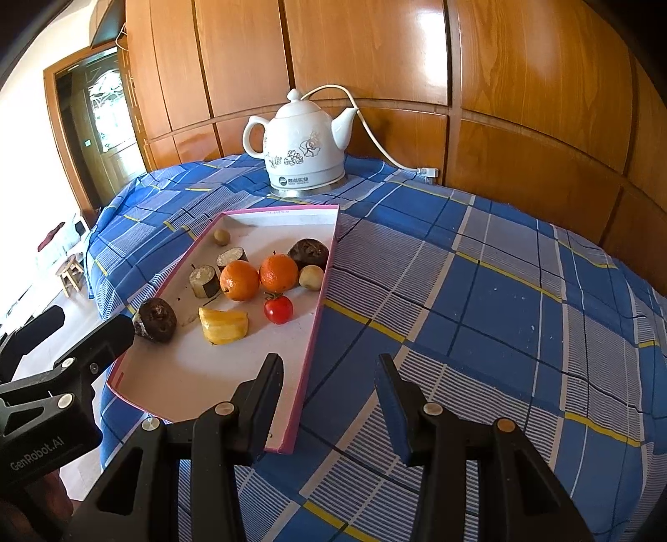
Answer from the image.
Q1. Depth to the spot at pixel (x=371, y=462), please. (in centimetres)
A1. approximately 14.6 cm

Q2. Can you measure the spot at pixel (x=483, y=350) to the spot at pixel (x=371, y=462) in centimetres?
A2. approximately 14.2 cm

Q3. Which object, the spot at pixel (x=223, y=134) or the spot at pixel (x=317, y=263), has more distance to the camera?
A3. the spot at pixel (x=223, y=134)

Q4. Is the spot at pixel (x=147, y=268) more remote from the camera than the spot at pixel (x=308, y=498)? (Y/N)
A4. Y

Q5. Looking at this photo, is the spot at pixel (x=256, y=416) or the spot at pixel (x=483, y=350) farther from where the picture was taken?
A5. the spot at pixel (x=483, y=350)

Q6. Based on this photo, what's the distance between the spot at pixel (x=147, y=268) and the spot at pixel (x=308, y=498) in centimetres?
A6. approximately 36.6 cm

